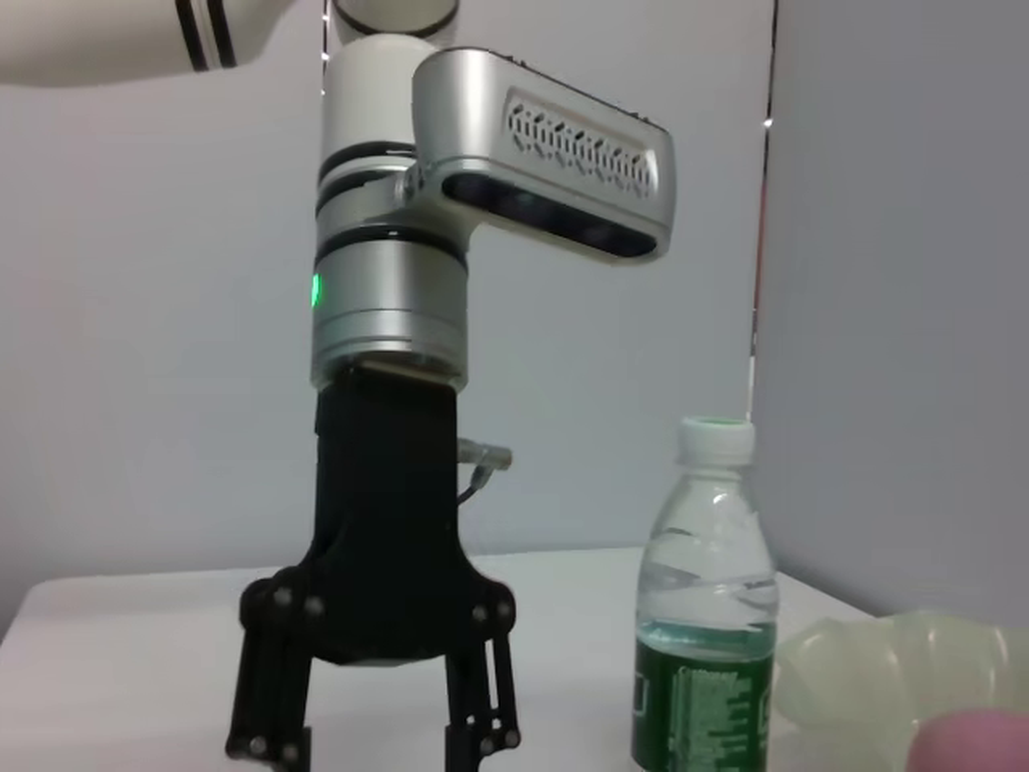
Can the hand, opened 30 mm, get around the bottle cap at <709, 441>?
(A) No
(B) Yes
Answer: B
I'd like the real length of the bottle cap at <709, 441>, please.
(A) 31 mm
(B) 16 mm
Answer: A
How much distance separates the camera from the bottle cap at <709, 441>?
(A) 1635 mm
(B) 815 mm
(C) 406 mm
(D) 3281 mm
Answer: C
